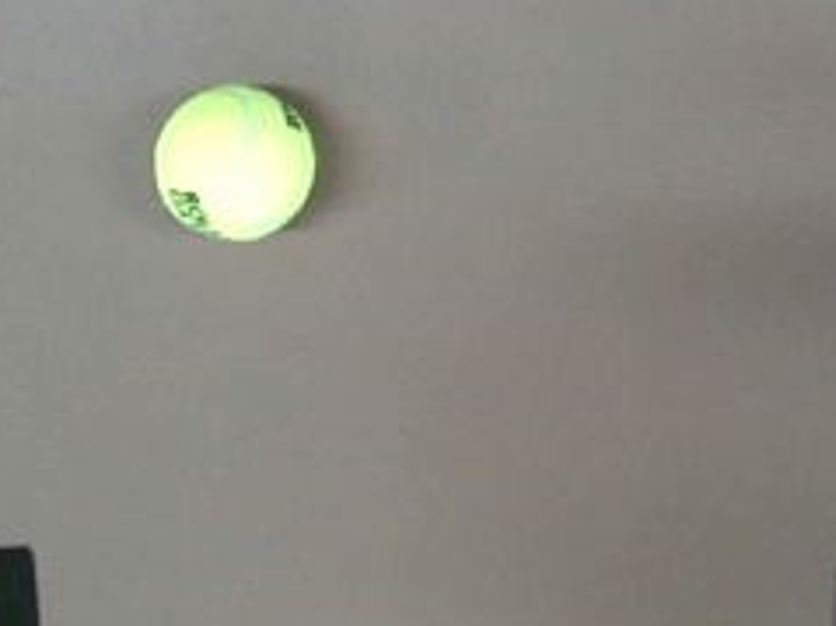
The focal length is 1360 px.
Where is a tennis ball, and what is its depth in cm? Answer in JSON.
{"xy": [236, 155], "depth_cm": 58.2}
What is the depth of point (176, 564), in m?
0.657
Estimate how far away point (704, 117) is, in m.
0.625
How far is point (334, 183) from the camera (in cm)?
63.0
